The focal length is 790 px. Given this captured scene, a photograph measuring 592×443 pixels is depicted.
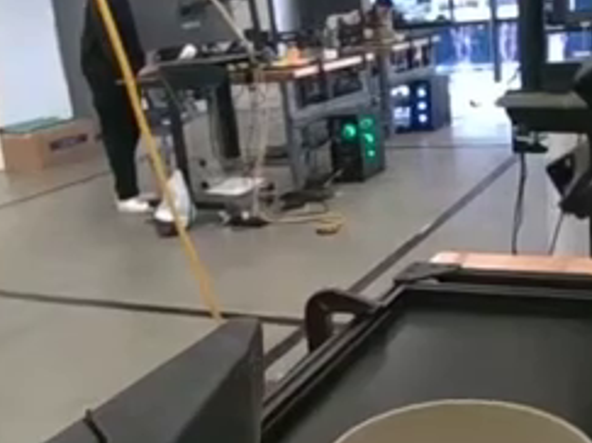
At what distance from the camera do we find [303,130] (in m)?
5.830

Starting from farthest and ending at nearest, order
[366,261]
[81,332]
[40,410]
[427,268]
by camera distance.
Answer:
[366,261] → [81,332] → [40,410] → [427,268]

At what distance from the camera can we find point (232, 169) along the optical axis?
5944 mm

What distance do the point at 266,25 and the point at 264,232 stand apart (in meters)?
1.935

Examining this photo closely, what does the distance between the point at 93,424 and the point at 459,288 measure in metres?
0.798

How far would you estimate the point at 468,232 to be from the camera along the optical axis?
14.230ft

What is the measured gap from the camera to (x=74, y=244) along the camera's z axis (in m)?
5.151

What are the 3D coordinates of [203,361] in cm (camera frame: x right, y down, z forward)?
(-1.0, 1.6, 9.0)

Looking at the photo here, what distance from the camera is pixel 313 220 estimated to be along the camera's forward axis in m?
5.070

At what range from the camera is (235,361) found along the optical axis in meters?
0.090

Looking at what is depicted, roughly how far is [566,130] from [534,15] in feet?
0.683

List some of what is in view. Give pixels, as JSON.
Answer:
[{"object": "person", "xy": [108, 69]}]

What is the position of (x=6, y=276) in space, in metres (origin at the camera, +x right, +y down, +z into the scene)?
(-1.632, 0.311, 4.616)

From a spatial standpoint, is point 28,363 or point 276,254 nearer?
point 28,363

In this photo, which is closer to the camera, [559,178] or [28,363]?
[559,178]

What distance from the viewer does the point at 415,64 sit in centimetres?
625.1

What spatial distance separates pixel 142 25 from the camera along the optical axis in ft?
17.165

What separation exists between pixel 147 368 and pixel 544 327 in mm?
2594
